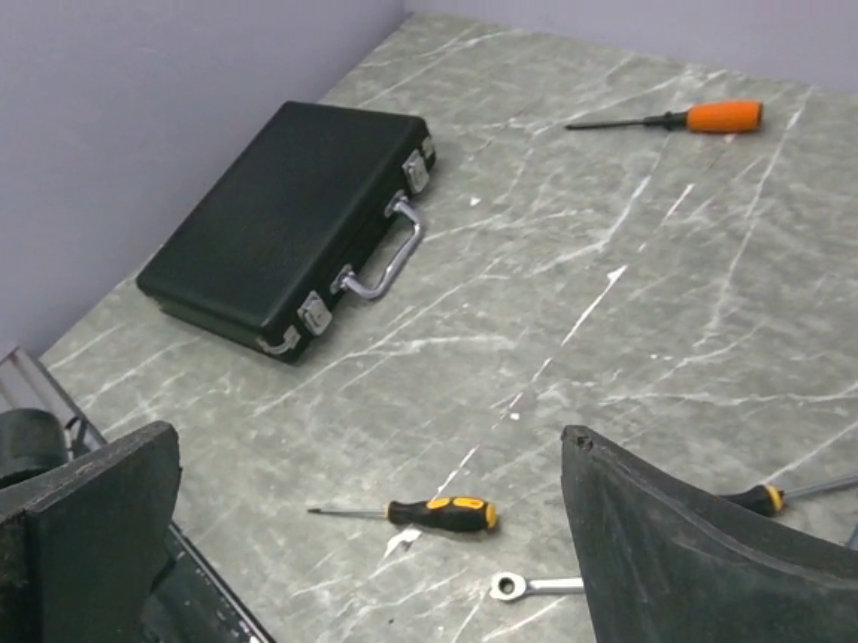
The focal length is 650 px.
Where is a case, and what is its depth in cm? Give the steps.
Location: (254, 269)
Endpoints: (219, 334), (405, 116)
Size in the image = sqrt((405 - 219)^2 + (334 - 116)^2) = 287 px
Physical size ≈ 30.3 cm
Distance from the camera = focal length * physical size / size in the image = 650 * 30.3 / 287 = 68.6 cm
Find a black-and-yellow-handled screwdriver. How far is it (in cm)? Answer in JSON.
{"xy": [446, 513], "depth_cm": 48.1}
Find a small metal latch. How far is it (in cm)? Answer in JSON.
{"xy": [315, 314], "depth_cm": 62.4}
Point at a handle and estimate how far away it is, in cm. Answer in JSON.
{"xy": [399, 208], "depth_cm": 66.9}
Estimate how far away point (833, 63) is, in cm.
59.8
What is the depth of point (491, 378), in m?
0.560
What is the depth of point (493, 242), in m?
0.643
